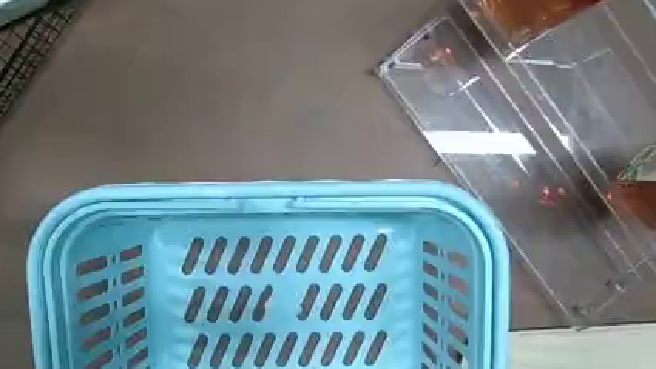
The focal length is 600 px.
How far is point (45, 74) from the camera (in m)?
0.548
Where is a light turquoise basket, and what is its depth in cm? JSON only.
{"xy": [292, 334], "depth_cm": 58.4}
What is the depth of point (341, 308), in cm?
57.9
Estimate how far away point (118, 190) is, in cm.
38.7
